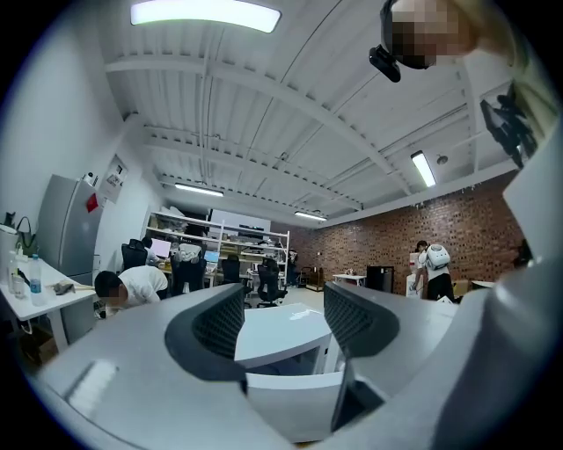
Operator: Depth estimate for the spot at (354,294), please.
Robot: 6.2 cm
Operator: Tell which is farther away: the spot at (303,136) or the spot at (339,330).
Robot: the spot at (303,136)
Operator: At what distance from the camera does the spot at (251,132) appear?
Robot: 206.4 cm
Operator: Camera-wise, the spot at (371,137) or the spot at (229,299), which is closer?
Robot: the spot at (229,299)
